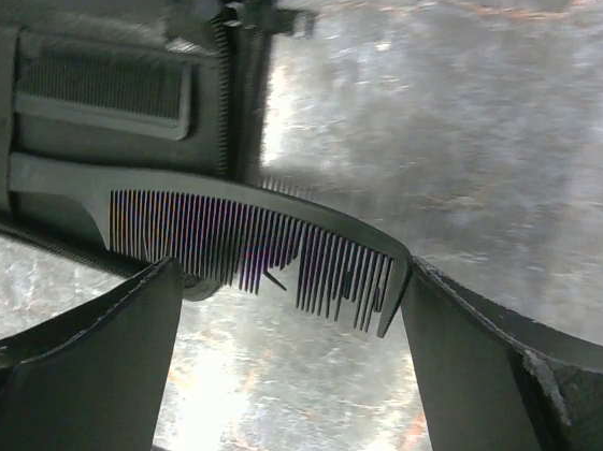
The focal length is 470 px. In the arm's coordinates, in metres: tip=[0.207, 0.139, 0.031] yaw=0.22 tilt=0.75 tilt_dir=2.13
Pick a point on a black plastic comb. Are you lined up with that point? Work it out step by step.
Black plastic comb: pixel (234, 228)
Going straight down, the gripper lands at: (301, 257)
Offset right in the image ≈ -0.024 m
Offset up in the image ≈ 0.008 m
Image right, in the arm's axes = (cos(yaw), sin(yaw)) = (cos(0.22), sin(0.22)) = (0.976, 0.218)
Image up, in the arm's axes = (-sin(yaw), cos(yaw)) = (-0.218, 0.976)
Move = offset right × image right + offset up × image up = -0.024 × (0.976, 0.218) + 0.008 × (-0.218, 0.976) = (-0.025, 0.003) m
Target = tip + move = (0.207, 0.139) + (-0.025, 0.003) = (0.182, 0.142) m
Length of the move = √((-0.025)² + 0.003²) = 0.025 m
Lined up (within 0.02 m)? 0.025 ≥ 0.02, so no
